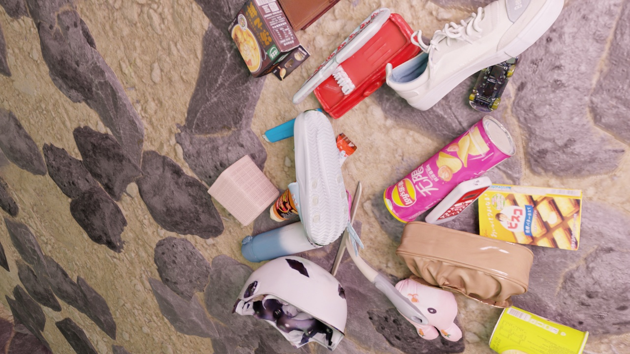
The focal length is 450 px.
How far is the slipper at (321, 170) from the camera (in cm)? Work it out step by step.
Edges: (312, 109), (327, 244)
Real size across the view: about 24.0 cm
Size in the image = sqrt((327 - 312)^2 + (244 - 109)^2) = 136 px
Depth = focal length * real size / size in the image = 450 * 24.0 / 136 = 79.4 cm
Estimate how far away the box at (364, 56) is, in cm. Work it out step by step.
Edges: (388, 8), (294, 103)
Real size across the view: about 20.7 cm
Size in the image = sqrt((388 - 294)^2 + (103 - 8)^2) = 134 px
Depth = focal length * real size / size in the image = 450 * 20.7 / 134 = 69.5 cm
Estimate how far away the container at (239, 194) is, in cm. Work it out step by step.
Edges: (223, 170), (263, 211)
Real size across the view: about 12.0 cm
Size in the image = sqrt((263 - 223)^2 + (211 - 170)^2) = 57 px
Depth = focal length * real size / size in the image = 450 * 12.0 / 57 = 94.7 cm
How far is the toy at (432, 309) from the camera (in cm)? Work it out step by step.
Edges: (396, 283), (462, 336)
Real size across the view: about 16.0 cm
Size in the image = sqrt((462 - 396)^2 + (336 - 283)^2) = 85 px
Depth = focal length * real size / size in the image = 450 * 16.0 / 85 = 84.7 cm
